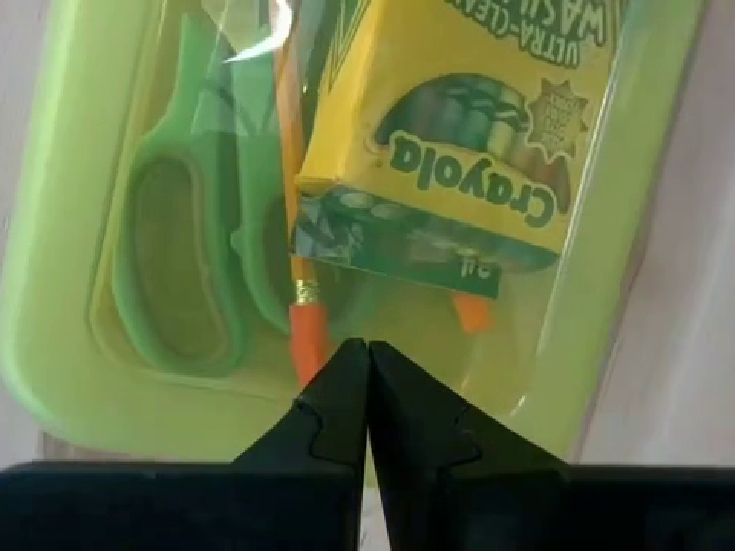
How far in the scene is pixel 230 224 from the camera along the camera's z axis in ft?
0.481

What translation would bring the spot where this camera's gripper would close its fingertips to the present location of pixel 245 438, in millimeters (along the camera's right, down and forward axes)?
(-40, 32, 44)

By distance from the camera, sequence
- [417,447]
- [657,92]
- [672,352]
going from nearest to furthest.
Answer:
[417,447], [657,92], [672,352]

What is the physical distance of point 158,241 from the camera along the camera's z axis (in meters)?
0.144

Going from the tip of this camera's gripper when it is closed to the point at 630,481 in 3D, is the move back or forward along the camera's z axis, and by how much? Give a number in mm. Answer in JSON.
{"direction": "back", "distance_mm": 74}

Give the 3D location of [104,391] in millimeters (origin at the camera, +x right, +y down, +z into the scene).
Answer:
(-78, 34, 141)

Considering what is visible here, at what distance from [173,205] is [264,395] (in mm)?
65

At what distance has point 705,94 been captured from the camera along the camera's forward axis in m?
0.179

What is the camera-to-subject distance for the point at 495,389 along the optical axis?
0.177 metres

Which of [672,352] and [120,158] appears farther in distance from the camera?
[672,352]

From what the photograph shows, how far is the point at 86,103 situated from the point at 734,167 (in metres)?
0.215

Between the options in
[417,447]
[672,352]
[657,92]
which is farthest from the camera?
[672,352]

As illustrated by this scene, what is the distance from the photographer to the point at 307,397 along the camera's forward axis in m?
0.076

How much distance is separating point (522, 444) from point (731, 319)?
0.577ft

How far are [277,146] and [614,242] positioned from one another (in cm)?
11.8

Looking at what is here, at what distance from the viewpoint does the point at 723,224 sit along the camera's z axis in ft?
0.619

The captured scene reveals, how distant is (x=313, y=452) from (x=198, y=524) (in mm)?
27

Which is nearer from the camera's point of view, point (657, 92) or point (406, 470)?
point (406, 470)

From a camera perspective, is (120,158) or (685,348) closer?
(120,158)

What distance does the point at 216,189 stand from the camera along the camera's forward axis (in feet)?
0.474

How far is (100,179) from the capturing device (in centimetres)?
13.5

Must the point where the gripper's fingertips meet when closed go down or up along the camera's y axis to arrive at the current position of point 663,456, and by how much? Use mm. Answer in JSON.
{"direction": "down", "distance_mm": 50}

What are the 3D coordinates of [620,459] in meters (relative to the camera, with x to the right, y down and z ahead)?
(0.095, 0.070, 0.194)

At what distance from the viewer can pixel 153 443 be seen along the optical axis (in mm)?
146

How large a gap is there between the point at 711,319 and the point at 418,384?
0.537ft

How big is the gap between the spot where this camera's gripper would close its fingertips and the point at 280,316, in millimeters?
53

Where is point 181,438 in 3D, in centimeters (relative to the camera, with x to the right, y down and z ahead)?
(-5.8, 5.0, 14.8)
